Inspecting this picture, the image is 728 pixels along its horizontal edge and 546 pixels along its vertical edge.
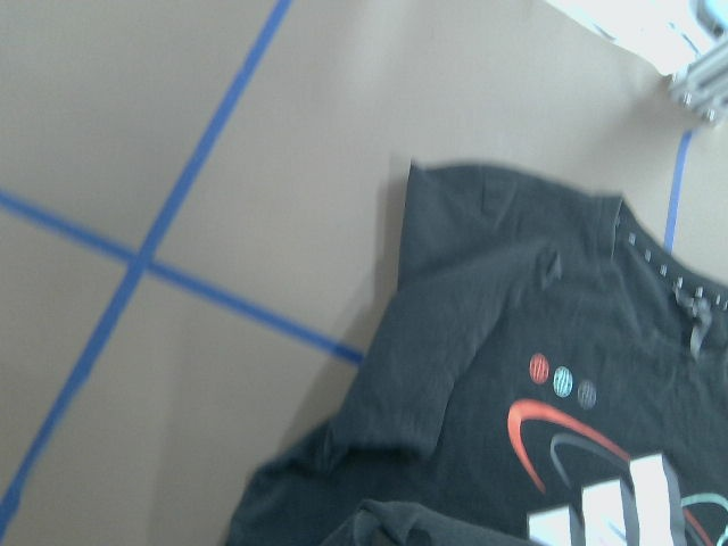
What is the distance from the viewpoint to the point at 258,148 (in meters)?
0.38

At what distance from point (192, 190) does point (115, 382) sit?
0.13m

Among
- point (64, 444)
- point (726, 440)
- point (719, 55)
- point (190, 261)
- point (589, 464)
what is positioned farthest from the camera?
point (719, 55)

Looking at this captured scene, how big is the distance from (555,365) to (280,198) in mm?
246

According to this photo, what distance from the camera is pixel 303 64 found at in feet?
1.35

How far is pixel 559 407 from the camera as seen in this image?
403mm

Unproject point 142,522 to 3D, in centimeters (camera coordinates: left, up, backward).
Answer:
(12.6, -14.0, -30.0)

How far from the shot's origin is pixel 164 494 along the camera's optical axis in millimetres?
308

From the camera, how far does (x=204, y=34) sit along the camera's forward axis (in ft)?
1.29

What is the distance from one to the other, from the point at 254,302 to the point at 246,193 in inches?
3.05

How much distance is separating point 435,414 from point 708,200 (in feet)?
1.23

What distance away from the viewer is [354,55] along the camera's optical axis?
43.1 cm

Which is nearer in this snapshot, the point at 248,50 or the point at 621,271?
the point at 248,50

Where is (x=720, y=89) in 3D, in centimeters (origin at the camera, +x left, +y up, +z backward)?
(-34.5, 18.1, -51.0)

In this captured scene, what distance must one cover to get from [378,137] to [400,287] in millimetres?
126

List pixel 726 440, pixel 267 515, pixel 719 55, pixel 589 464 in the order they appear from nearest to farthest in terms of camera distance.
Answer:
pixel 267 515 → pixel 589 464 → pixel 726 440 → pixel 719 55

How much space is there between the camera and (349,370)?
0.36 m

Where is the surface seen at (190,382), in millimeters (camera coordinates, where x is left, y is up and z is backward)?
(108, -66, -327)

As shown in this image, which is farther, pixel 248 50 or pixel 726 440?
pixel 726 440

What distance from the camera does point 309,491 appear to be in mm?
332

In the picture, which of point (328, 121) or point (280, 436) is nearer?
point (280, 436)

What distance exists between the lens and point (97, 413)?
307 millimetres

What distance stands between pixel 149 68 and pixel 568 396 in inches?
15.42
